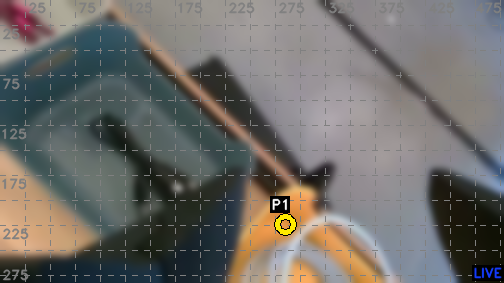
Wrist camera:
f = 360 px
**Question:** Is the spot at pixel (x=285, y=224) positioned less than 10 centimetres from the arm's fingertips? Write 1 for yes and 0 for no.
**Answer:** 0

